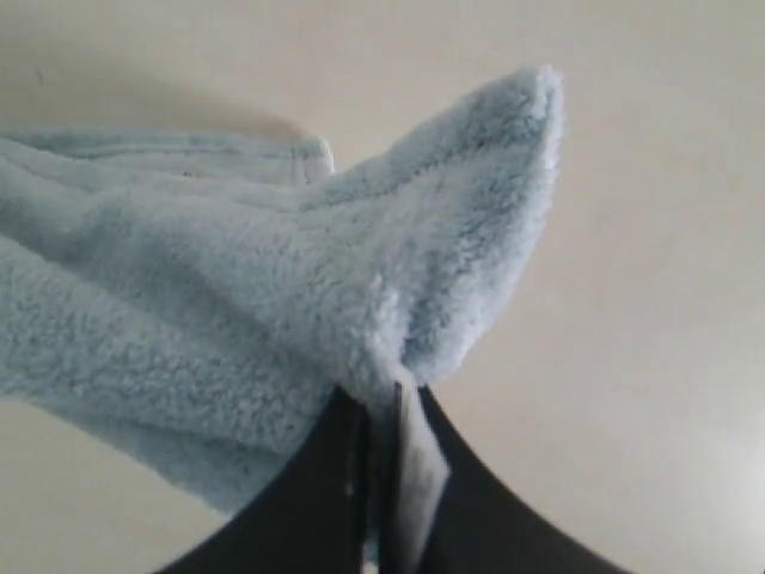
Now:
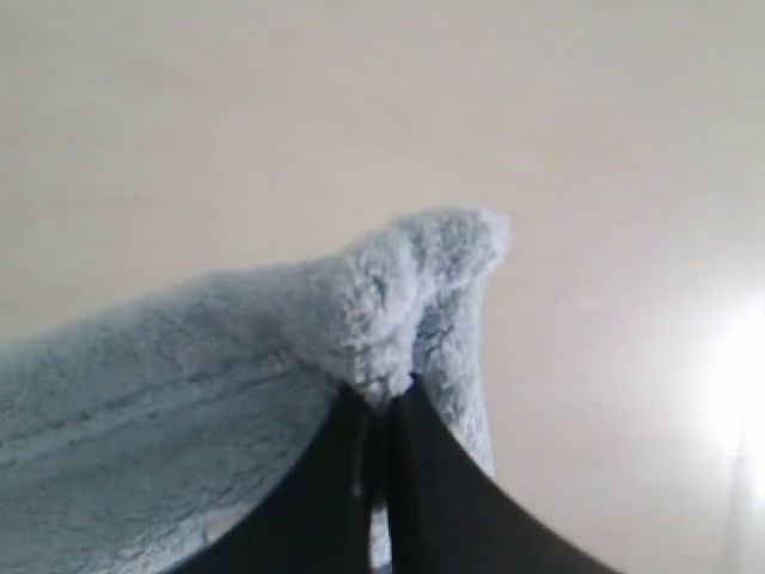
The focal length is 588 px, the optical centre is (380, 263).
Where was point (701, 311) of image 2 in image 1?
out of view
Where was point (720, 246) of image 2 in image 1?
out of view
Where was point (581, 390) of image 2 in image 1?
[679, 356]
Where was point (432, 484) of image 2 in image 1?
on the gripper
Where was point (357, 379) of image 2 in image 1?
moved
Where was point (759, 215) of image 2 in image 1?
out of view
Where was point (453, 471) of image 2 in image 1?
on the gripper
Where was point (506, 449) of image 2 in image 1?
[599, 373]
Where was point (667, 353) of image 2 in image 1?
out of view
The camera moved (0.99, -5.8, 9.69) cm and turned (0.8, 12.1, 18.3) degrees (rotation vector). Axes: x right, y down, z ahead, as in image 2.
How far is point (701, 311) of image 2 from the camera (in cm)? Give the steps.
Match in image 1: out of view, so can't triangulate
Depth ≈ 39.3 cm
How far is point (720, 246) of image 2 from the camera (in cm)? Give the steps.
Match in image 1: out of view, so can't triangulate
Depth ≈ 39.9 cm
